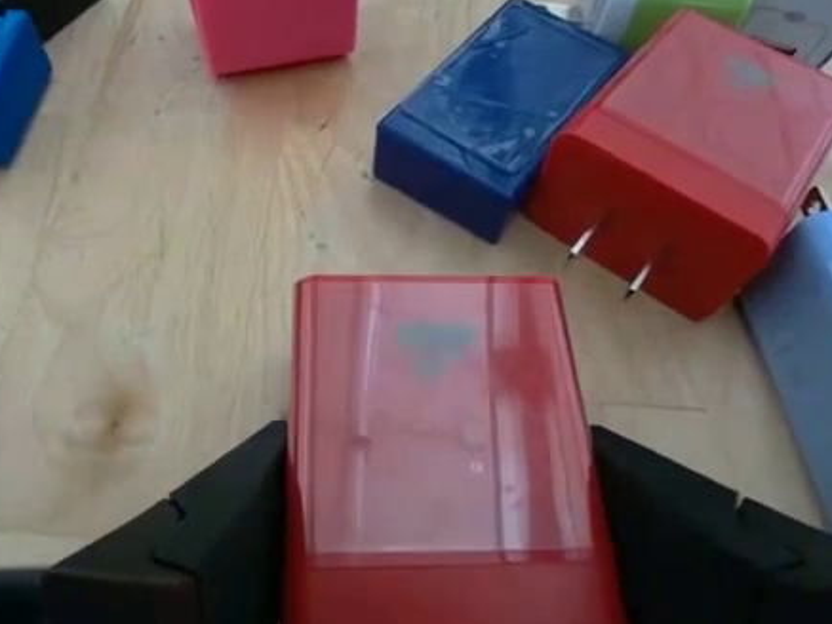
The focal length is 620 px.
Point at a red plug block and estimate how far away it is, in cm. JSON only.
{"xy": [438, 451], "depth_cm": 8.5}
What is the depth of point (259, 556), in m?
0.079
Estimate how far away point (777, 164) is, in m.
0.118
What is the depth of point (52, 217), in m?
0.137
